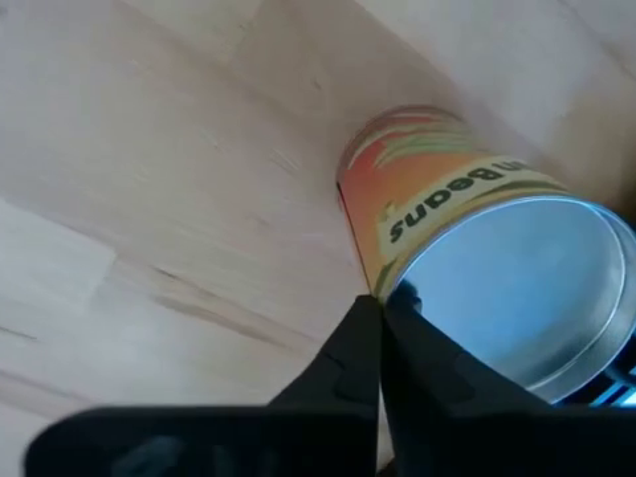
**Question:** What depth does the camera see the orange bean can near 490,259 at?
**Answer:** 4.5 inches.

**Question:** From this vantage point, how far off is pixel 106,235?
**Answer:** 7.8 inches.

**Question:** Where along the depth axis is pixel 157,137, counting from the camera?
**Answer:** 7.0 inches.

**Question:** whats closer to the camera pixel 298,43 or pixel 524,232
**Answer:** Pixel 524,232.

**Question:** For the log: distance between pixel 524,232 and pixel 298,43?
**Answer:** 4.2 inches.

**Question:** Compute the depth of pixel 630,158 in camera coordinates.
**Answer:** 7.3 inches.

